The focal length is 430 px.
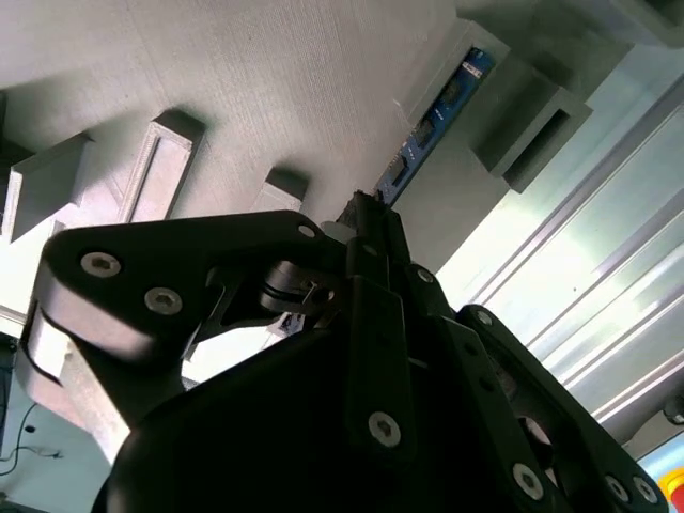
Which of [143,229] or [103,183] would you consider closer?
[143,229]

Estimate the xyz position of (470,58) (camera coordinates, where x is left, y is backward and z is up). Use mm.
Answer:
(-41, -132, 61)

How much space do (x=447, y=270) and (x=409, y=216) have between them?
0.124 feet

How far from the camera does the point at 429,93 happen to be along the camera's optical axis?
13.6cm

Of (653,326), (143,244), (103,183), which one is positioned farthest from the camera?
(653,326)

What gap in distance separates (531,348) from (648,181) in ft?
0.336

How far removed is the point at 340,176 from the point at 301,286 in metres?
0.076

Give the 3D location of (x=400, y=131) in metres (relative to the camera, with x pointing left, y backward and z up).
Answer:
(-0.023, -0.166, 0.048)

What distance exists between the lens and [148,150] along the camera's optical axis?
161 mm

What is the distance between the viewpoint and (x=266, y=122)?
0.544 feet

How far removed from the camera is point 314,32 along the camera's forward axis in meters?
0.148

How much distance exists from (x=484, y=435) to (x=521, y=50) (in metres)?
0.135

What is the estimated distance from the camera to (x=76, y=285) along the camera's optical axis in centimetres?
7.0

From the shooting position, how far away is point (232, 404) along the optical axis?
66 mm

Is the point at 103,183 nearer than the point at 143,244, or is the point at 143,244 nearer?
the point at 143,244

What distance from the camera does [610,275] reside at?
0.669 ft

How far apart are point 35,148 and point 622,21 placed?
217mm

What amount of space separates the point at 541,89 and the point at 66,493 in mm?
2277

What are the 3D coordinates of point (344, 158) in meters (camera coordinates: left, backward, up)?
(-0.002, -0.173, 0.038)

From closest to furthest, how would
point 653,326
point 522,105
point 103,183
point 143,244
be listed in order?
point 143,244
point 522,105
point 103,183
point 653,326

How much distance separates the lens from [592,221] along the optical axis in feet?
0.620

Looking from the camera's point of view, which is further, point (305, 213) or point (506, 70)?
point (305, 213)

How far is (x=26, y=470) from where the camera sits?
5.491ft
